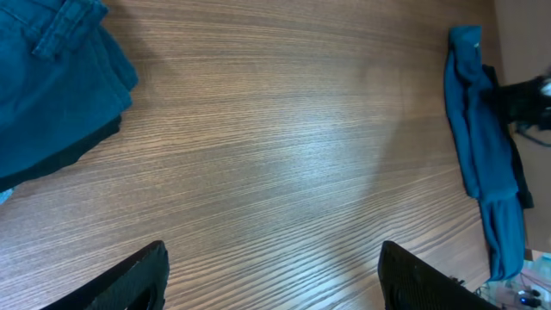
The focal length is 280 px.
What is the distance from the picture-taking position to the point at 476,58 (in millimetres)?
615

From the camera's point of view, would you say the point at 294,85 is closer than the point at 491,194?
Yes

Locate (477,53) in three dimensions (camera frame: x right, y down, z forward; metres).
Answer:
(0.451, -0.228, 0.619)

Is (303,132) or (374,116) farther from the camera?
(374,116)

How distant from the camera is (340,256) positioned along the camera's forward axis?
1.393 feet

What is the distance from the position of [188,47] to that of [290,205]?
0.24 meters

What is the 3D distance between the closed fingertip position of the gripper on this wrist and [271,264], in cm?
29.0

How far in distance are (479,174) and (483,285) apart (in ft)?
0.86

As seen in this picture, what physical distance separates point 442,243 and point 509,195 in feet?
0.82

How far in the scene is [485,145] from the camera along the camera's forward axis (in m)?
0.64

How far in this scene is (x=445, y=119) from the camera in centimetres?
59.6

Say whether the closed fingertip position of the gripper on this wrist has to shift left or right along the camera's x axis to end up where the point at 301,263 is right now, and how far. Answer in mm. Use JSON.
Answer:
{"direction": "right", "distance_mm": 37}

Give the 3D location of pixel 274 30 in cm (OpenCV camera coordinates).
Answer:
(-0.2, -17.4, 38.8)

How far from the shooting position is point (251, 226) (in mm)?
353

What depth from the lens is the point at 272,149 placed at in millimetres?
375

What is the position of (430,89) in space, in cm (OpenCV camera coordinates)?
(31.8, -13.7, 57.2)

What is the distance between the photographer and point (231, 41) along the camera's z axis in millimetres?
354

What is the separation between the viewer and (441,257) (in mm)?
561

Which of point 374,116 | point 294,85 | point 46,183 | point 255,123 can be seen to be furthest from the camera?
point 374,116

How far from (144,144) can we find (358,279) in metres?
0.37

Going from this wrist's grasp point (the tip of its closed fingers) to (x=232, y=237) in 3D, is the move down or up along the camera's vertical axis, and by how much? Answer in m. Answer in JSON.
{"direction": "down", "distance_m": 0.065}

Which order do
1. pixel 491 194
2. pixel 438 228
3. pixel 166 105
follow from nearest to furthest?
pixel 166 105 → pixel 438 228 → pixel 491 194

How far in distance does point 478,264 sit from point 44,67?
825mm

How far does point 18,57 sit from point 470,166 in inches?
29.35

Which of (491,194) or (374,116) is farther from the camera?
(491,194)

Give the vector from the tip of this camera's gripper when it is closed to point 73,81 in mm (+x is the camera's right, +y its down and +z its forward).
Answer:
(-155, -91, 117)

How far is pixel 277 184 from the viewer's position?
0.38 meters
